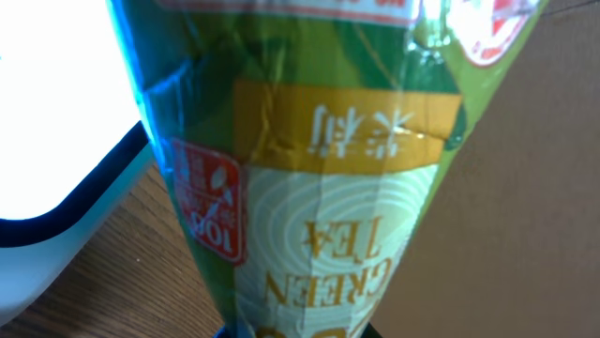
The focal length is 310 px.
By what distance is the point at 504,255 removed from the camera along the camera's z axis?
300mm

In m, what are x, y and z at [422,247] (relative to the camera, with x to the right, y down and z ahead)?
(0.131, 0.083, 0.318)

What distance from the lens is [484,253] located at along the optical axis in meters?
0.304

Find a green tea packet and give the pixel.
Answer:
(319, 188)

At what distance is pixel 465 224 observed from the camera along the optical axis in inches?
11.03

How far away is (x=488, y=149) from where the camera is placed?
0.717ft

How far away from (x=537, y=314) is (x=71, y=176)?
1.507 ft

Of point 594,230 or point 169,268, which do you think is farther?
point 594,230

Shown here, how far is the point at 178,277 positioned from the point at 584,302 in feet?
1.297

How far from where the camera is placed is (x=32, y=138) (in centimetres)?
7.7

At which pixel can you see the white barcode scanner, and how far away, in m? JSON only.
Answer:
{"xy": [56, 112], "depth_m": 0.082}

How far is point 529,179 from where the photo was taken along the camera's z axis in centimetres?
23.0

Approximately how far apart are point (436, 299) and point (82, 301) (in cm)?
38.1

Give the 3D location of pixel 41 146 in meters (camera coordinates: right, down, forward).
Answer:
(-0.067, -0.005, 0.079)

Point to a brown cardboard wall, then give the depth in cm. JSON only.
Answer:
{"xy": [534, 188], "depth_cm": 23.5}

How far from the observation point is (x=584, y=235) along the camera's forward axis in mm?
259

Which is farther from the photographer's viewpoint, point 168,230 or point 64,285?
point 168,230

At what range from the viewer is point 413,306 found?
0.402 m

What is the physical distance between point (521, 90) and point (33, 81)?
23.2 cm

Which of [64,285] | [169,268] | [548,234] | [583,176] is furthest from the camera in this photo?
[548,234]
